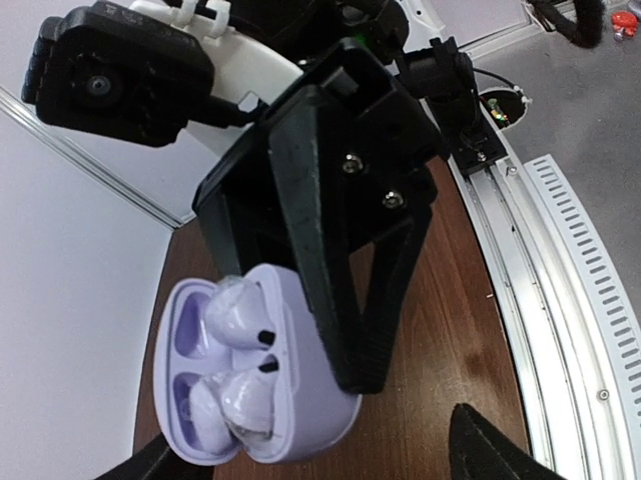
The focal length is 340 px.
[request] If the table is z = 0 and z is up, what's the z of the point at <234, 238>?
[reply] 11.1 inches
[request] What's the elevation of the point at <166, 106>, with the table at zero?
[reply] 12.7 inches
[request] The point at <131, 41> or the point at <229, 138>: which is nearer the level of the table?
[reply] the point at <229, 138>
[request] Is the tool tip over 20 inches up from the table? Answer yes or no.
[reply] no
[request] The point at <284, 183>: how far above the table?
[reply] 11.3 inches
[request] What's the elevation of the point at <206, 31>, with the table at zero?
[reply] 13.0 inches
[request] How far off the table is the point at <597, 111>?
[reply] 0.0 inches
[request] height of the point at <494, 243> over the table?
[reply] 0.0 inches
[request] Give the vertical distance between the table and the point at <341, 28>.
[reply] 10.7 inches
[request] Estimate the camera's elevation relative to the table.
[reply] 13.2 inches
